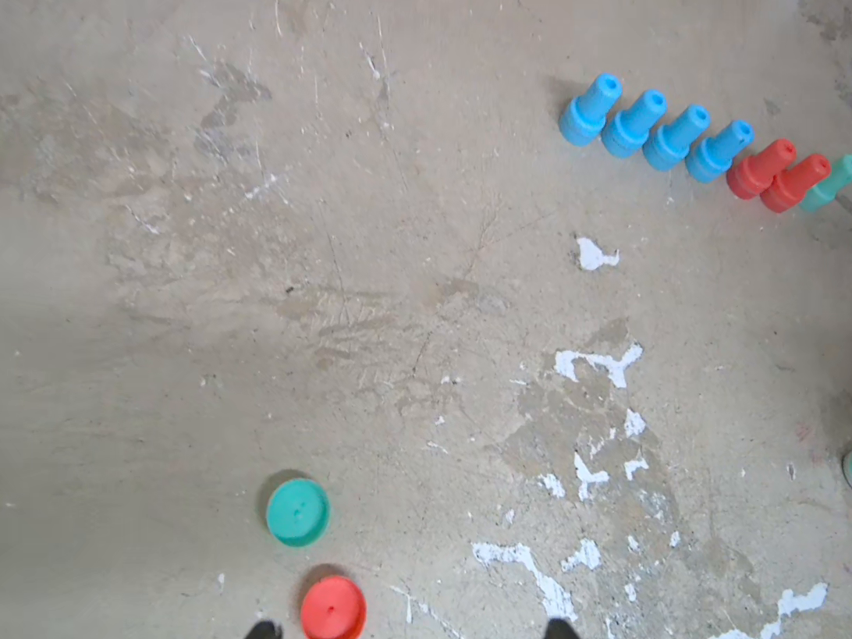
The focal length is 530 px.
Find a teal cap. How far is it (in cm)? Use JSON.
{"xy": [296, 512], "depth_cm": 22.3}
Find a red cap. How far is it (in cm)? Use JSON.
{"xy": [334, 612], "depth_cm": 21.6}
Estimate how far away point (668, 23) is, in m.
0.422
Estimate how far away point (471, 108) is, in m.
0.328
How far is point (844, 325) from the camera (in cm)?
37.3
